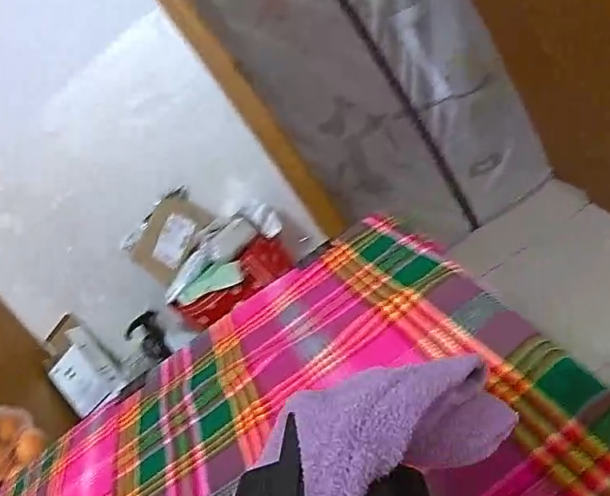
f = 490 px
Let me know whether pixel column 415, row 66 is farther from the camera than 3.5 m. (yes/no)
No
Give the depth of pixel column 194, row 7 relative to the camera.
1.16 m from the camera.
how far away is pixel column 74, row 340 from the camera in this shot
Maybe 1.34 m.
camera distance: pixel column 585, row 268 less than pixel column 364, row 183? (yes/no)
Yes
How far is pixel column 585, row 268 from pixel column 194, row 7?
Roughly 1.30 m in a straight line.
